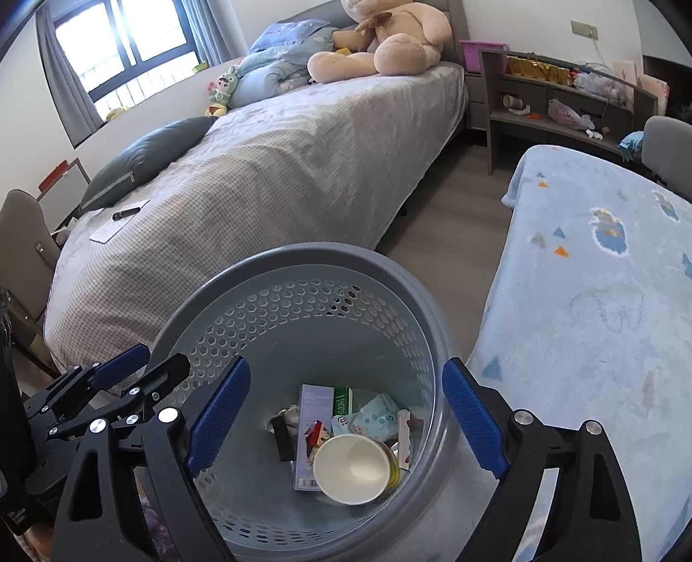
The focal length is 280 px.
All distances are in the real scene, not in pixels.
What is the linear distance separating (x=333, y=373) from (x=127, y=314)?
0.320 metres

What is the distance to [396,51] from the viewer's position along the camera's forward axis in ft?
2.381

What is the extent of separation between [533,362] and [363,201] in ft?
1.994

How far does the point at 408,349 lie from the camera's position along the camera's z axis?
0.734ft

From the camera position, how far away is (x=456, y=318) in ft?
2.226

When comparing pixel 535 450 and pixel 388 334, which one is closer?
pixel 535 450

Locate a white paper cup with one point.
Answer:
(352, 468)

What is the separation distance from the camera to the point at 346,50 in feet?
3.963

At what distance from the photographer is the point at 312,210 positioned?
563mm

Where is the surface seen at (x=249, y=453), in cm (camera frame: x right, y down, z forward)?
(-12.7, 22.5, 29.4)

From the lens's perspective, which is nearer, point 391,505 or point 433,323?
point 391,505

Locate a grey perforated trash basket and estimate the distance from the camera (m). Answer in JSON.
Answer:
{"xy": [302, 255], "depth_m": 0.250}

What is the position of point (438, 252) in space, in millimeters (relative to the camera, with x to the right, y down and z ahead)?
(297, -93, 852)

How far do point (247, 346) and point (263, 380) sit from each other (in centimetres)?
5.7

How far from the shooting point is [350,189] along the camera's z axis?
63.4 centimetres

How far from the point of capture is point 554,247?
20.6 cm

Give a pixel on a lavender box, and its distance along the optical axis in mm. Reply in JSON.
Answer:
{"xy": [314, 404], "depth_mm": 339}

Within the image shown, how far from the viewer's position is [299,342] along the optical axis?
0.320 meters

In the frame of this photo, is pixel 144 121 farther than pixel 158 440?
Yes

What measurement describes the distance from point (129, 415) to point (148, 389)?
0.078 feet
